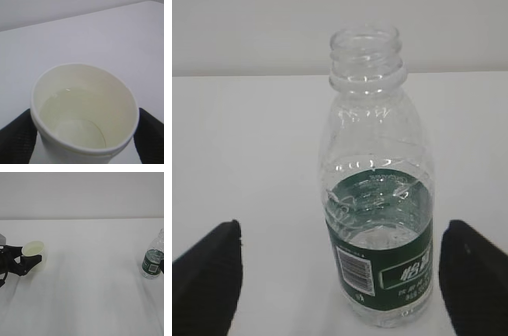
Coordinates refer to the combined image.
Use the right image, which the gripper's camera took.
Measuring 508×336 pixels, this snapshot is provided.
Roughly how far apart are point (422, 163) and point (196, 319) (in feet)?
0.950

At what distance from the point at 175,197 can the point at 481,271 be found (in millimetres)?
321

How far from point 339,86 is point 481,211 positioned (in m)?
0.189

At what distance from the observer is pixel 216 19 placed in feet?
1.690

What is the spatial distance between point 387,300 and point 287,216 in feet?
0.426

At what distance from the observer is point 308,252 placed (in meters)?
0.286

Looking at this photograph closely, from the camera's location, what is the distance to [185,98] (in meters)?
0.517

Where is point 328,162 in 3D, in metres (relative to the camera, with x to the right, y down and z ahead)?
(-0.006, -0.003, 0.188)

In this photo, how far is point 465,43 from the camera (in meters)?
0.484

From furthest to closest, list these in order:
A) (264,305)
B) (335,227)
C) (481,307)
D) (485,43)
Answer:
1. (485,43)
2. (264,305)
3. (335,227)
4. (481,307)

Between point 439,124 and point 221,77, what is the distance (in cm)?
33.1

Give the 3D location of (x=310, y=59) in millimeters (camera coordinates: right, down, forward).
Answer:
(-42, -152, 533)

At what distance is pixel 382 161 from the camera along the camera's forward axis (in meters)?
0.178

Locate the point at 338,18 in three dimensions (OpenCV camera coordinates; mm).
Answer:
(-2, -194, 487)

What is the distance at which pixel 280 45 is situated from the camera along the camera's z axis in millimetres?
526

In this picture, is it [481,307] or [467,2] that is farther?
[467,2]

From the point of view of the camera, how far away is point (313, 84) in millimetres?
509

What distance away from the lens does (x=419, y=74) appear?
50.2 centimetres

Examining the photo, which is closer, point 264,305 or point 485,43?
point 264,305

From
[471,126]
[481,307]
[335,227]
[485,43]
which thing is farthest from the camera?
[485,43]

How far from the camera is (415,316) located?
234mm

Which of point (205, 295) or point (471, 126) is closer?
point (205, 295)

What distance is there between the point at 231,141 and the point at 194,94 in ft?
0.492
